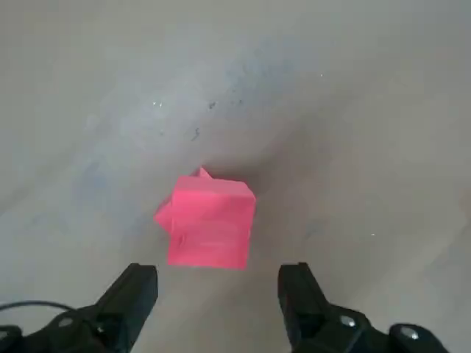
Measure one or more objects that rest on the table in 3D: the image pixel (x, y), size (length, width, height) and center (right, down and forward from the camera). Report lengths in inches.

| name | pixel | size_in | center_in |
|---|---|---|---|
| pink paper box | [208, 220] | [3.1, 2.4, 4.7] | [-1.3, 1.1, 10.7] |

